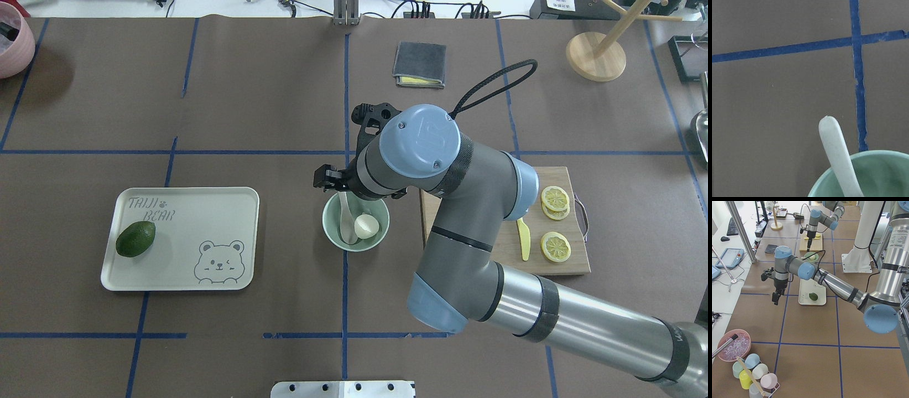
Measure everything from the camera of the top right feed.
What distance is the spot at column 851, row 180 from the camera at?
0.246 m
What distance is the spoon located at column 838, row 156 from the camera at?
0.247 m
What distance is the spot at column 812, row 92 from the camera at?
0.310 m
What distance is the spot at column 770, row 97 from the camera at?
0.325 m
What distance is the bowl located at column 825, row 193 from the camera at?
0.253 m
What distance is the spot at column 734, row 173 from the camera at?
0.330 m
Give me the range from the camera to the spot at column 774, row 187.
0.314 m
how far away is the spot at column 726, row 60 from the camera in this shot
0.348 m
